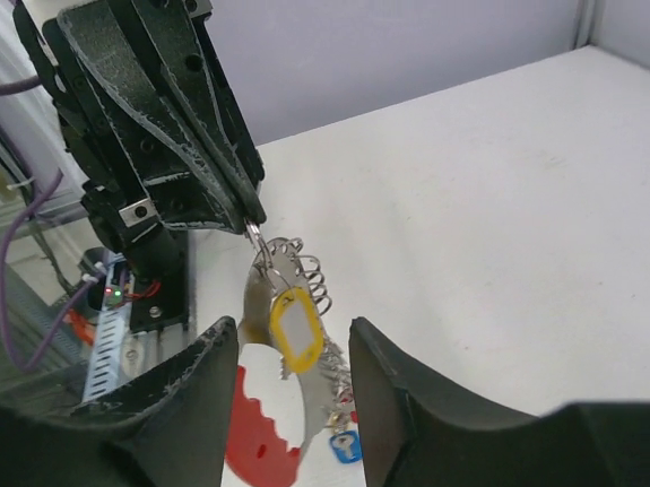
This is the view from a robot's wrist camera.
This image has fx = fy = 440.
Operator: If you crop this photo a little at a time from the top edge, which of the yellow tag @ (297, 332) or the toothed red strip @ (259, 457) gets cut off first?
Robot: The yellow tag.
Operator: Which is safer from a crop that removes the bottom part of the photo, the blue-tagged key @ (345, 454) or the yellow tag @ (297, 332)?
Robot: The yellow tag.
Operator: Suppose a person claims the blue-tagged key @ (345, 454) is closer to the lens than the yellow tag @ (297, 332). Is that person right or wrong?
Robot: Wrong.
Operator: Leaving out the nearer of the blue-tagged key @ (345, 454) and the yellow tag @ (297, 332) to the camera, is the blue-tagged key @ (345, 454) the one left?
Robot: Yes.
